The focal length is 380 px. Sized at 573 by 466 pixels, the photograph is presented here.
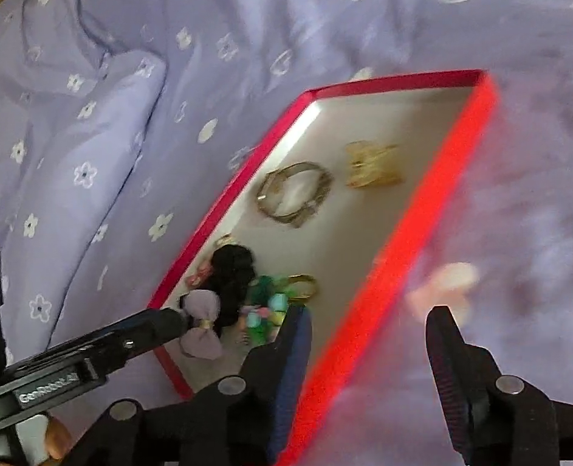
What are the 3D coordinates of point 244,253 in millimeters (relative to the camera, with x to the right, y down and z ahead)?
(-33, 17, 295)

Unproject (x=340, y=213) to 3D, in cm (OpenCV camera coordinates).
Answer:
(3.9, -1.4, 26.6)

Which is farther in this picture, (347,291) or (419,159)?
(419,159)

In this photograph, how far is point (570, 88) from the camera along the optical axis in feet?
0.568

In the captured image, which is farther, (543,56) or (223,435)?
(543,56)

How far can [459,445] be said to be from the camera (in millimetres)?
67

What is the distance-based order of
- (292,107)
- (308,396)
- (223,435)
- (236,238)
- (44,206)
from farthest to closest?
(44,206) → (292,107) → (236,238) → (308,396) → (223,435)

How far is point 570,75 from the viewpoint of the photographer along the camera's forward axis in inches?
6.91

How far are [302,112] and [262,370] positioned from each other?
33.0cm

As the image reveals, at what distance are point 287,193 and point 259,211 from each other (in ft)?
0.105

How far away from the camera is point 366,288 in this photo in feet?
0.578

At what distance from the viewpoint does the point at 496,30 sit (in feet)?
0.783

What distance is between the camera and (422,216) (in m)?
0.190

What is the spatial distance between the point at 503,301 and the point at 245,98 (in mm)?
439

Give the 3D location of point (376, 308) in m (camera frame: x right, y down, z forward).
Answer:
(0.044, 0.038, 0.182)

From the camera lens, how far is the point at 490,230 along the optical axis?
0.173 m

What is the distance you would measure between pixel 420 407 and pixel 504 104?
198mm

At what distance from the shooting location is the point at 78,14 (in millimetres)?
691

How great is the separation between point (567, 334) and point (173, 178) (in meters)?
0.498

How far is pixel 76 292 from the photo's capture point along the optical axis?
21.46 inches

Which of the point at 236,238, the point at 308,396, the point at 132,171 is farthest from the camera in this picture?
the point at 132,171

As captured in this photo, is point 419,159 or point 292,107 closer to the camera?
point 419,159

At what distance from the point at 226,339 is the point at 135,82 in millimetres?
602
